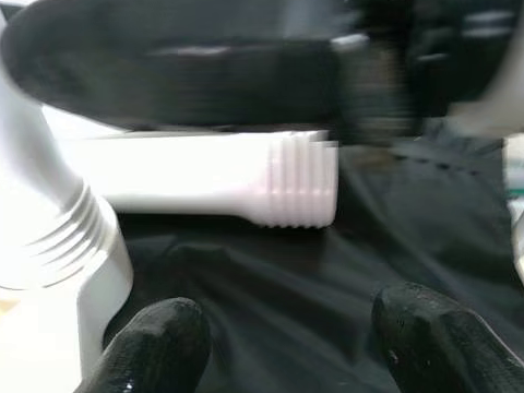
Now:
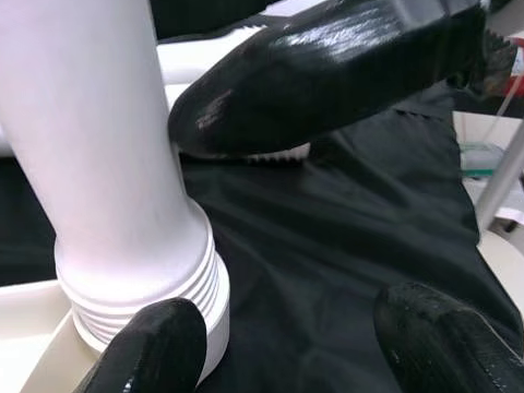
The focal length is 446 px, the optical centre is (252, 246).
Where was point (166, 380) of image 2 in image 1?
on the gripper
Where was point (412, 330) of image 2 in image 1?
on the gripper
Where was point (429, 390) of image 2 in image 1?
on the gripper
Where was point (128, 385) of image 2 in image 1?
on the gripper
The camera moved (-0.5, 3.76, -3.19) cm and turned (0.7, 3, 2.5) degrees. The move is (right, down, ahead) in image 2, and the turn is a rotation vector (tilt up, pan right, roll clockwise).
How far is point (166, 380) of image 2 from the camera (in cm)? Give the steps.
Same point in image 1: it moves with the camera, so can't triangulate
Depth: about 7.7 cm
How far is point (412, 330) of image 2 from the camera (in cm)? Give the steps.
Same point in image 1: it moves with the camera, so can't triangulate
Depth: about 8.5 cm
